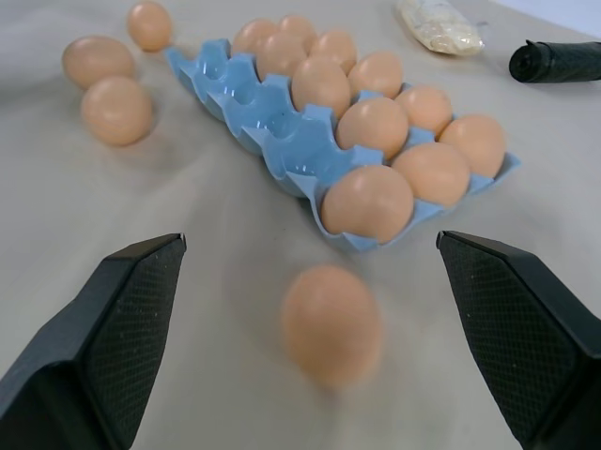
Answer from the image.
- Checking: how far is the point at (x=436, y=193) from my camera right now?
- 0.195m
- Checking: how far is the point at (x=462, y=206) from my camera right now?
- 0.235m
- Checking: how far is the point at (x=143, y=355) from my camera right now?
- 0.073m
